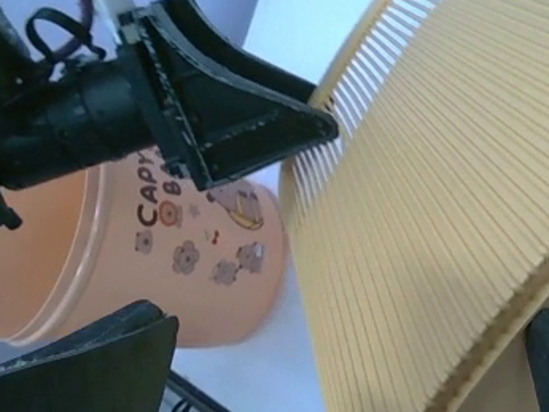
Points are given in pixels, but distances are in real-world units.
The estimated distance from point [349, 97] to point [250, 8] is 65.5cm.
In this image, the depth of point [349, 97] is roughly 33.5cm.
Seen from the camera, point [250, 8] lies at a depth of 94.3cm.
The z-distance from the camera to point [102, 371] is 11.3cm.
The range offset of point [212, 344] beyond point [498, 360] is 56.5cm.
